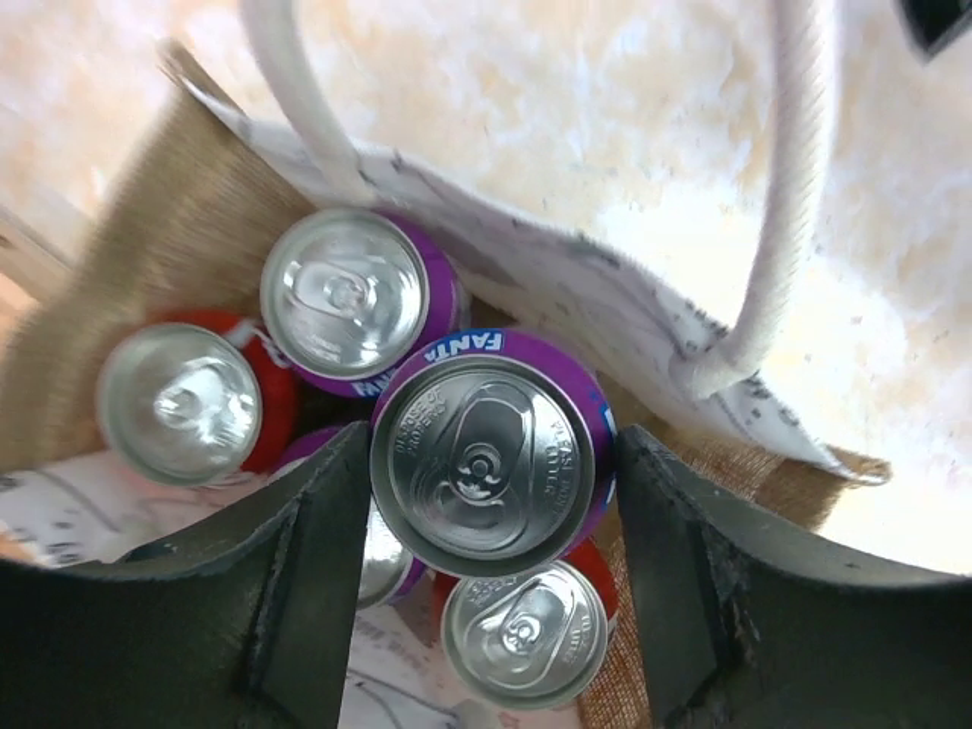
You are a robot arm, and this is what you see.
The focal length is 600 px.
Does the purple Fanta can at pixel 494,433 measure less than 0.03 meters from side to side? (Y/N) N
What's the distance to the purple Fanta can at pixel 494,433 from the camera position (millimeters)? 133 millimeters
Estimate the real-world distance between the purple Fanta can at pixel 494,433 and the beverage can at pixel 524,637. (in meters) 0.091 meters
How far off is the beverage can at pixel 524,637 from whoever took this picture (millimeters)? 189 millimeters
